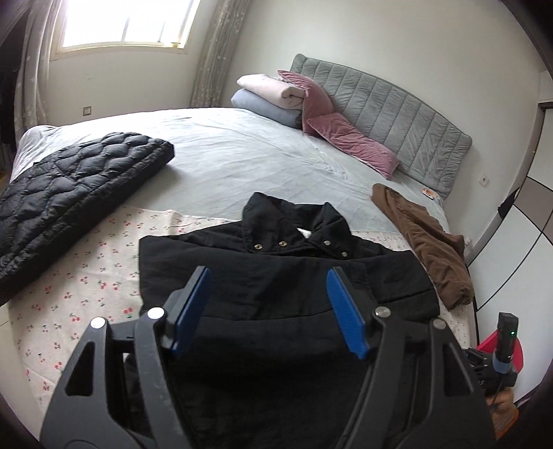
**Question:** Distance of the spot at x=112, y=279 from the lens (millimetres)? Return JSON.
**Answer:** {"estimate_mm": 243}

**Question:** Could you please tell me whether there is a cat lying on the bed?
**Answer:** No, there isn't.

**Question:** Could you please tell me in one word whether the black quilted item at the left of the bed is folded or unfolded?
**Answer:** Folded

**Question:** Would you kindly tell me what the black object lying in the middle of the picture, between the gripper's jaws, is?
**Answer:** It is a black garment with a collar, which looks like a coat or jacket.

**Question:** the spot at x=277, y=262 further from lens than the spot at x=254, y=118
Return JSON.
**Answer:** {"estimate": false}

